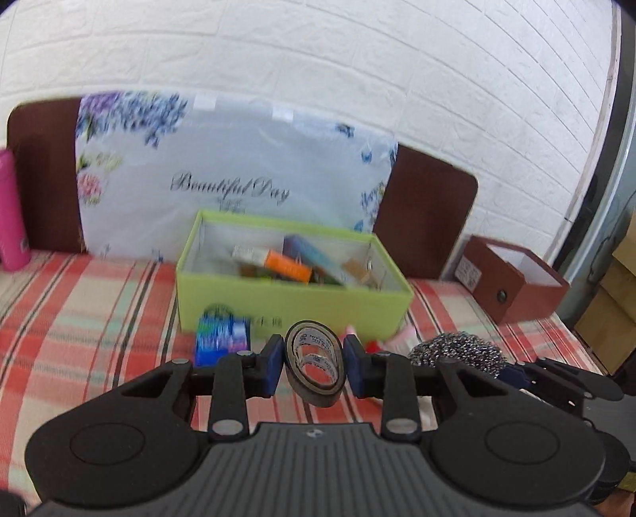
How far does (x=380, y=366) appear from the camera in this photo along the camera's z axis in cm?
10.3

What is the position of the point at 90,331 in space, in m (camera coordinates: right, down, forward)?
(-0.267, 0.074, 0.273)

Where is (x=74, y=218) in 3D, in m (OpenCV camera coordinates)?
(-0.373, -0.080, 0.344)

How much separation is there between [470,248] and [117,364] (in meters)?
0.66

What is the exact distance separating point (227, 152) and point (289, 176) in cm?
9.4

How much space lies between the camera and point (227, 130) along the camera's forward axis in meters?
0.35

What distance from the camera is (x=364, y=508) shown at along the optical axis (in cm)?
3.7

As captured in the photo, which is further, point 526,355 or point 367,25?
point 526,355

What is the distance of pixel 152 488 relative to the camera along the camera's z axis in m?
0.04

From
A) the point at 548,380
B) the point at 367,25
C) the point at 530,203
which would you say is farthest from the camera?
the point at 530,203

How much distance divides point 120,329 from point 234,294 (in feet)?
0.51

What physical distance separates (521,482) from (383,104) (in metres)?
0.47

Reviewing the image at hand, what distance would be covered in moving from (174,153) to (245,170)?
0.336 ft

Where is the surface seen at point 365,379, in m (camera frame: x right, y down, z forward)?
(0.018, 0.039, 0.099)

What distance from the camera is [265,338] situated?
346 millimetres

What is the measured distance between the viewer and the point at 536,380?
156 mm

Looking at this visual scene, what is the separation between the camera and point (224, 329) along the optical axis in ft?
0.92

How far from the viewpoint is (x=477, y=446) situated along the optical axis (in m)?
0.05

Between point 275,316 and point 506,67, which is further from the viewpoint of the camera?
point 506,67

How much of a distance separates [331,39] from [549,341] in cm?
74.5

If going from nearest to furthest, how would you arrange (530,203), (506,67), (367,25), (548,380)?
(548,380) < (367,25) < (506,67) < (530,203)

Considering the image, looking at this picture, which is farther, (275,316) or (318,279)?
(318,279)

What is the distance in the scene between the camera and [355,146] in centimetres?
40.7
